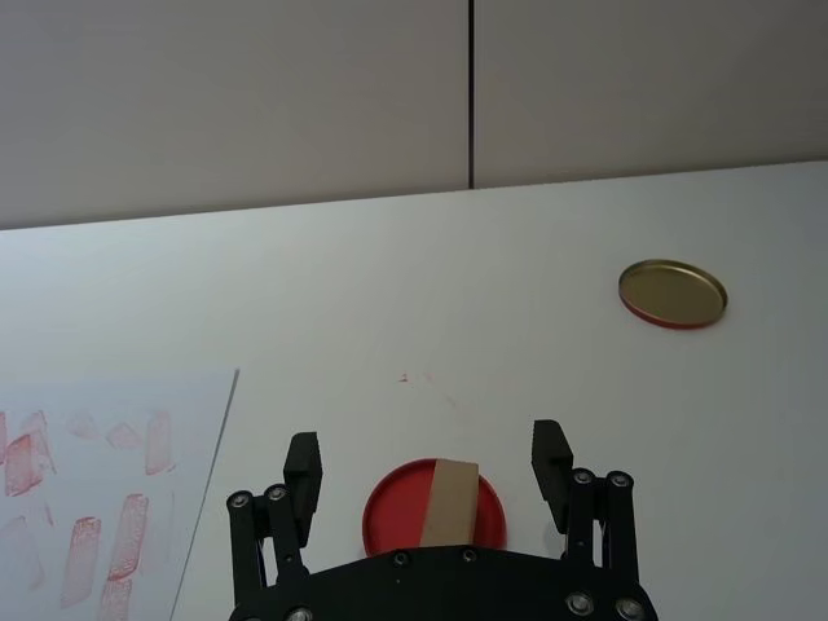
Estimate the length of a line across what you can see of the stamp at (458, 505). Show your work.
Real size ≈ 1.8 cm
Opposite edges: (430, 501), (476, 508)
Apparent size = sqrt((476 - 430)^2 + (508 - 501)^2) = 47 px
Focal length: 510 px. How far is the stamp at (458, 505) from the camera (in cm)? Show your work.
Distance from the camera = focal length * real size / apparent size = 510 * 1.8 / 47 = 19.5 cm
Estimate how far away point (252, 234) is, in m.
0.415
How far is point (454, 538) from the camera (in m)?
0.185
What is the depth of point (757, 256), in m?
0.358
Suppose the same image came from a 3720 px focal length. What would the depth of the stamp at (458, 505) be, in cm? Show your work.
Distance from the camera = focal length * real size / apparent size = 3720 * 1.8 / 47 = 142.5 cm
